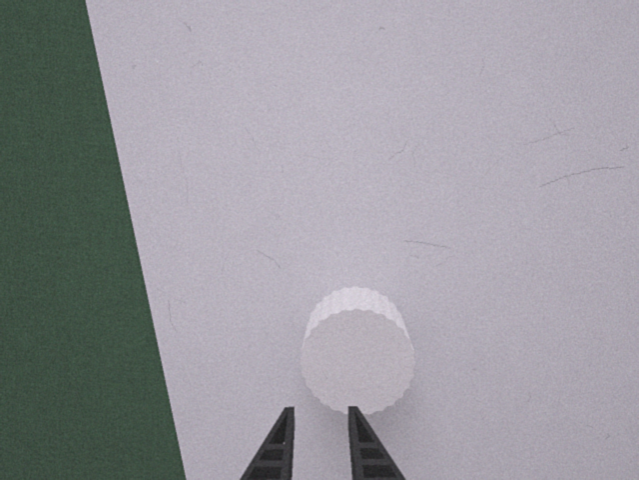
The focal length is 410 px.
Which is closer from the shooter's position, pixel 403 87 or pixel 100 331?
pixel 403 87

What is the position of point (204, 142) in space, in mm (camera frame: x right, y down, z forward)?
(-53, -45, 190)

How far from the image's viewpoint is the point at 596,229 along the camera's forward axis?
18.7 cm

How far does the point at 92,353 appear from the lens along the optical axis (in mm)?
214

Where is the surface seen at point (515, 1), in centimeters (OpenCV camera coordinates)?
(8.2, -9.9, 17.2)

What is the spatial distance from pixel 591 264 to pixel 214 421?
0.201m

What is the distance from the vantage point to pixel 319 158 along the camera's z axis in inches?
7.42

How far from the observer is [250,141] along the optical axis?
18.9 centimetres

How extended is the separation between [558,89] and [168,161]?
0.579 ft

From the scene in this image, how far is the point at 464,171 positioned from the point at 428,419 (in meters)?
0.124

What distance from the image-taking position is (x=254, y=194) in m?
0.193

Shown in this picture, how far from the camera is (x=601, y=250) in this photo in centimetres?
18.8

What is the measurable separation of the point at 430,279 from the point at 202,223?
11.2 centimetres

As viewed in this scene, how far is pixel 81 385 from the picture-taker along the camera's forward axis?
218 millimetres

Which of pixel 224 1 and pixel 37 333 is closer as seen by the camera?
pixel 224 1

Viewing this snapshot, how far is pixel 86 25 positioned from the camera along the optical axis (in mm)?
184
